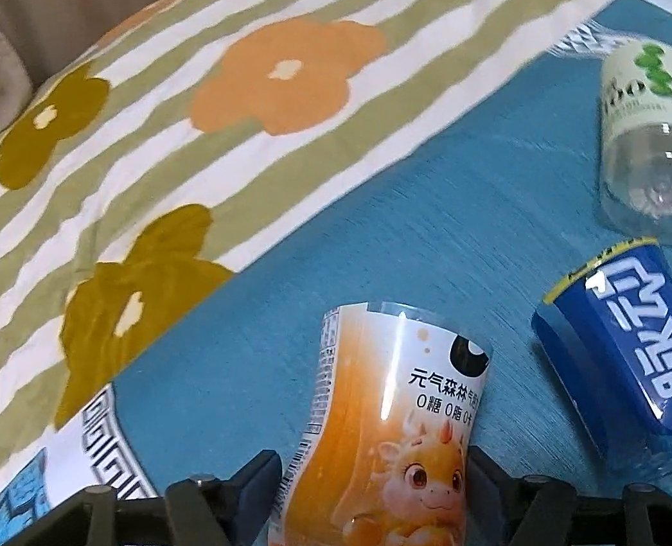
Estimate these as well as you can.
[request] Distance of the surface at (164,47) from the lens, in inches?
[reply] 29.7 in
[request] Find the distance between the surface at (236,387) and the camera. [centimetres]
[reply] 21.6 cm
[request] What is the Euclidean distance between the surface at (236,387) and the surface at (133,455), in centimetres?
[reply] 6.4 cm
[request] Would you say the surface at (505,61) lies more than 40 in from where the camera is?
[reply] No
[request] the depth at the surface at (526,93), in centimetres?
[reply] 28.5 cm
